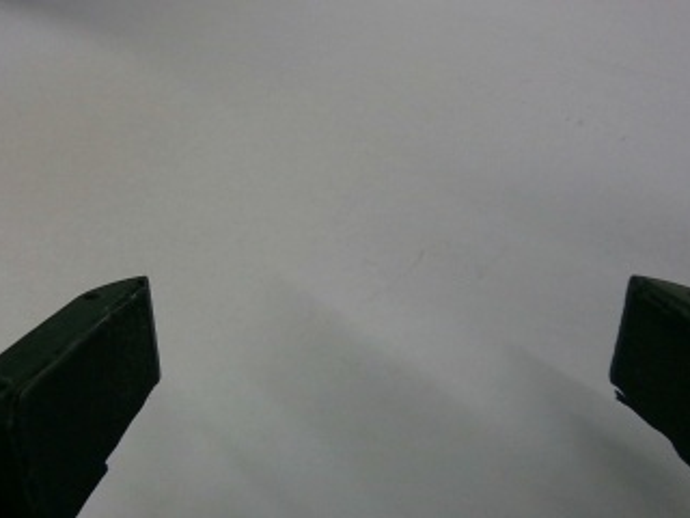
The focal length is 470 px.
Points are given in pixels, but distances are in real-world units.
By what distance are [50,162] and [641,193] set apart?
0.231 meters

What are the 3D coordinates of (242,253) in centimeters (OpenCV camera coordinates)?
(-3.4, -0.2, 15.6)

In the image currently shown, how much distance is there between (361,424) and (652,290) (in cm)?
7.1

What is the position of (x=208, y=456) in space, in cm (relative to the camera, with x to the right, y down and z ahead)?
(-3.5, 5.0, 11.8)

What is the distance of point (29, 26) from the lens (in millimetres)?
293

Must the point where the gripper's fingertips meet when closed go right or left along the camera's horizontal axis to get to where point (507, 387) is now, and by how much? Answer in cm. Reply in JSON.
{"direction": "right", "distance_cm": 3.3}

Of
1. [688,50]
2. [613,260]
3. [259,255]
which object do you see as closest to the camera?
[613,260]

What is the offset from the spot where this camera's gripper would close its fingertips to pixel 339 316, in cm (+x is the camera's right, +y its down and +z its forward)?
(-0.9, 0.8, 2.4)

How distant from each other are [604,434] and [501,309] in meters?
0.038

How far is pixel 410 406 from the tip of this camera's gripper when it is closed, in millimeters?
30

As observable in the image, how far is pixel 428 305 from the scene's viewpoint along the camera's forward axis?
134 millimetres

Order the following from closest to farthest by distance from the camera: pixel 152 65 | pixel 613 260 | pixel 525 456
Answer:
pixel 525 456 < pixel 613 260 < pixel 152 65

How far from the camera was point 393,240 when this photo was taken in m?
0.149

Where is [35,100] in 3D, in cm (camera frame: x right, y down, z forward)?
(-16.0, -8.2, 23.8)

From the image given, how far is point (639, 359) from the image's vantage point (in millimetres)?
83

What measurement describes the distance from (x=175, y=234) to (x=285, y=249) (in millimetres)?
43

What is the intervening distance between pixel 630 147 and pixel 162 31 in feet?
0.792

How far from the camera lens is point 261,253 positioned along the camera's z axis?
6.09 inches

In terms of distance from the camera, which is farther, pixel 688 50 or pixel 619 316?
pixel 688 50

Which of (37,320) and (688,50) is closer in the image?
(37,320)

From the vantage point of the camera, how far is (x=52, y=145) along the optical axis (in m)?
0.212

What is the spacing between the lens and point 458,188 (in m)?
0.158

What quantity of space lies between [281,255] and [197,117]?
0.306ft

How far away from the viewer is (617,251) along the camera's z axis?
13.5 cm

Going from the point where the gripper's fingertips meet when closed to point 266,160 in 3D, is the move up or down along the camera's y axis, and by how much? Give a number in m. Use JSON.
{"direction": "up", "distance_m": 0.047}

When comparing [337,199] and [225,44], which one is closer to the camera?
[337,199]

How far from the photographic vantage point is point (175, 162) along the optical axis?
19.0cm
